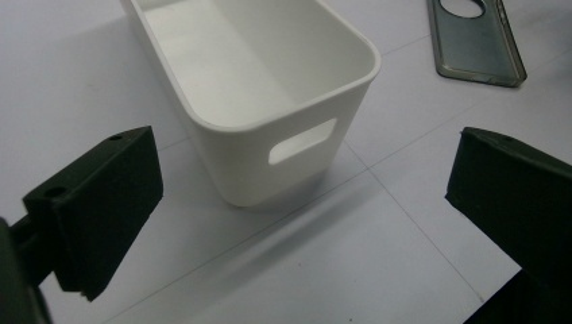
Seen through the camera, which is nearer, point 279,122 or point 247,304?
point 279,122

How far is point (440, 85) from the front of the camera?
27.2 cm

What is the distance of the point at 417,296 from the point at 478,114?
0.565ft

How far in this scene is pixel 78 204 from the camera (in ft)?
0.186

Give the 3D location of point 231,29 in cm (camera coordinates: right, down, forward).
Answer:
(-5.5, -13.3, 29.2)

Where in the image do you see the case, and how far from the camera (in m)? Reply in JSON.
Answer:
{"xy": [475, 41], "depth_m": 0.310}

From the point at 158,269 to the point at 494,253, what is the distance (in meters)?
0.214

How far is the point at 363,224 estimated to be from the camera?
0.196 metres

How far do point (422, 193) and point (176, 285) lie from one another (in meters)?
0.175

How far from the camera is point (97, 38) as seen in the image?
0.925 ft

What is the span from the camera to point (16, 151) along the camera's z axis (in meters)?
0.211

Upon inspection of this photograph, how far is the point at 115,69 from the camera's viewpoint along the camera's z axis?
26.1cm

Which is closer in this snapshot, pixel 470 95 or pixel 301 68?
pixel 301 68

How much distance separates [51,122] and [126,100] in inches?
2.20

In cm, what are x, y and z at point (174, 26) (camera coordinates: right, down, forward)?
(-11.3, -13.7, 29.4)

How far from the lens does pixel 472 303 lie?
17.4 cm

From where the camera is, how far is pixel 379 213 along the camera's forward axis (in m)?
0.201
